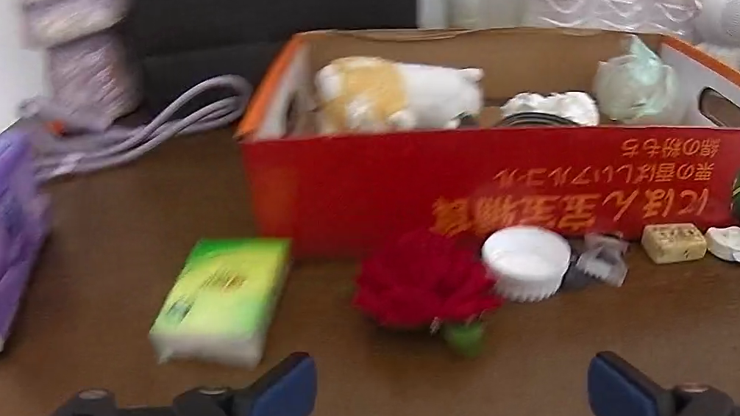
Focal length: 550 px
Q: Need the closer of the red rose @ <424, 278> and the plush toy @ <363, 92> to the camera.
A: the red rose
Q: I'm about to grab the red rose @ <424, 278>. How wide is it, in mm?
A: 55 mm
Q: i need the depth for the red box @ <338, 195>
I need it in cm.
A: 25 cm
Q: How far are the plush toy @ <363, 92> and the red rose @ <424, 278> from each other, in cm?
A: 15 cm
